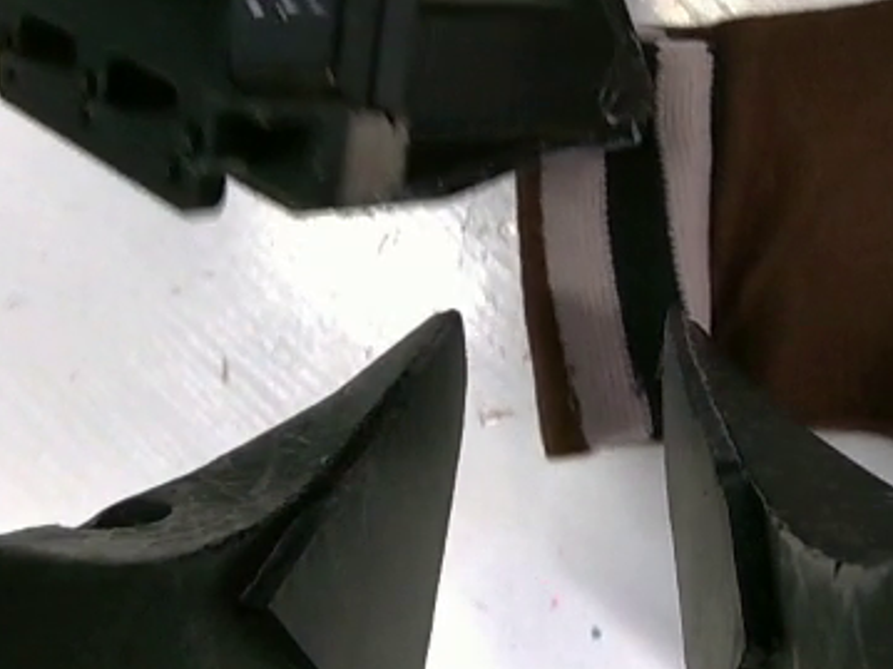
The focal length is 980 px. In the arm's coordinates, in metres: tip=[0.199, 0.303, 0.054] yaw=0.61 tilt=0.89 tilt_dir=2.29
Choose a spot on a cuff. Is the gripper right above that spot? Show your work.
Cuff: at (600, 304)
Where the gripper would land: (593, 321)
Offset right in the image ≈ 0.001 m
Offset up in the image ≈ 0.003 m
Image right, in the arm's axes = (cos(yaw), sin(yaw)) = (cos(0.61), sin(0.61)) = (0.820, 0.573)
Image up, in the arm's axes = (-sin(yaw), cos(yaw)) = (-0.573, 0.820)
Move = offset right × image right + offset up × image up = 0.001 × (0.820, 0.573) + 0.003 × (-0.573, 0.820) = (-0.001, 0.003) m
New position = tip + move = (0.199, 0.303) + (-0.001, 0.003) = (0.198, 0.306) m
Length of the move = √((-0.001)² + 0.003²) = 0.003 m
Lined up (within 0.02 m)? 0.003 < 0.02, so yes
